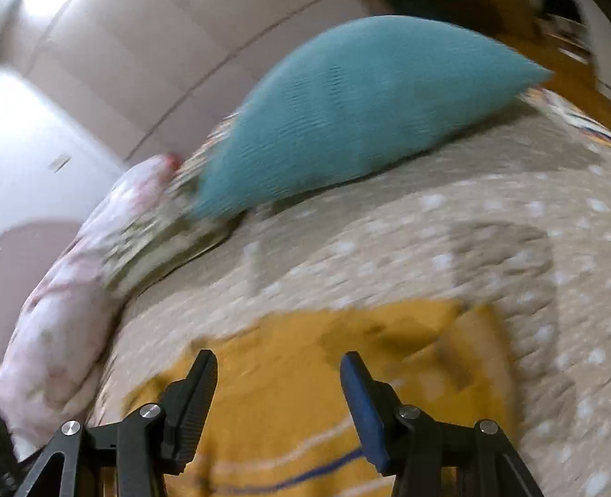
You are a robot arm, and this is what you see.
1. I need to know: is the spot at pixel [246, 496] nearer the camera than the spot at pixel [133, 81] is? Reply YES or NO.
YES
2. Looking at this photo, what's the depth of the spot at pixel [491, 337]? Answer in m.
about 0.13 m
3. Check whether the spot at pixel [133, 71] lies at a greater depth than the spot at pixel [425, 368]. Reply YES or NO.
YES
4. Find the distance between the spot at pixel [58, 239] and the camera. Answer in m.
about 1.19 m
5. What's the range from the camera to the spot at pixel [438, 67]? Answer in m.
about 0.20 m
